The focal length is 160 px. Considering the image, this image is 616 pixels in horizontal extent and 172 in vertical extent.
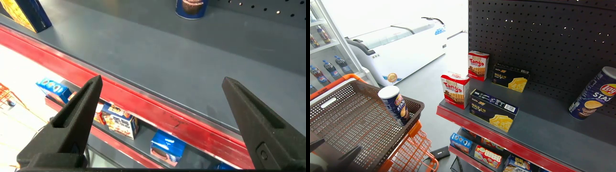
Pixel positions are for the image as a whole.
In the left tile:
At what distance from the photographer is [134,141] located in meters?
0.452

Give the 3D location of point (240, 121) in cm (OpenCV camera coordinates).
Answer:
(5.7, 2.3, 10.0)

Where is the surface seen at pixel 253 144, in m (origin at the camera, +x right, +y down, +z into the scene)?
(0.057, 0.033, 0.087)

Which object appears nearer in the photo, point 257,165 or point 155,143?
point 257,165

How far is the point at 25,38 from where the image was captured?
0.901ft

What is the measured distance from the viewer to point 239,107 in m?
0.100

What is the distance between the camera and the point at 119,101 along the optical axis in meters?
0.238

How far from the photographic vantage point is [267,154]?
75mm

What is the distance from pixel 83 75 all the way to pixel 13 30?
167 mm

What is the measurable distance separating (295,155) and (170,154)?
0.312 metres

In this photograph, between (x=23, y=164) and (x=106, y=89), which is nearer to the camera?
(x=23, y=164)

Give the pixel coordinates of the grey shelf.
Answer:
(191, 62)

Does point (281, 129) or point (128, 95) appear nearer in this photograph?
point (281, 129)

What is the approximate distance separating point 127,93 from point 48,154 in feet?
0.543

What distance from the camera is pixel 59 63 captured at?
0.861 feet

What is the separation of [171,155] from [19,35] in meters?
0.382

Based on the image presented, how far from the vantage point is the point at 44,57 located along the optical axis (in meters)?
0.274

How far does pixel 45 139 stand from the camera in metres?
0.068
